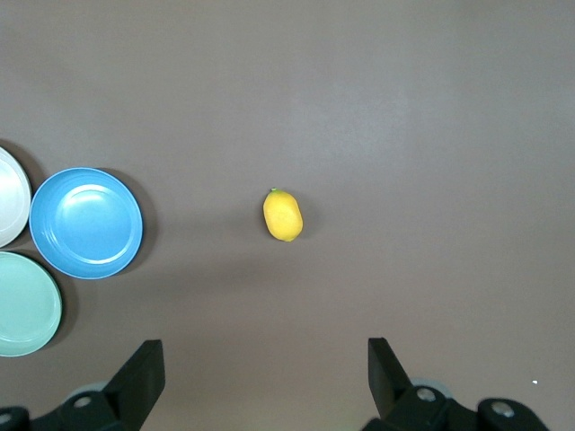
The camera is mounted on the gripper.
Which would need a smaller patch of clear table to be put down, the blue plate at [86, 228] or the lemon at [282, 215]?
The lemon.

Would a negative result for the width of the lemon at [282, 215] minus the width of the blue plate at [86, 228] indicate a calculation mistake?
No.

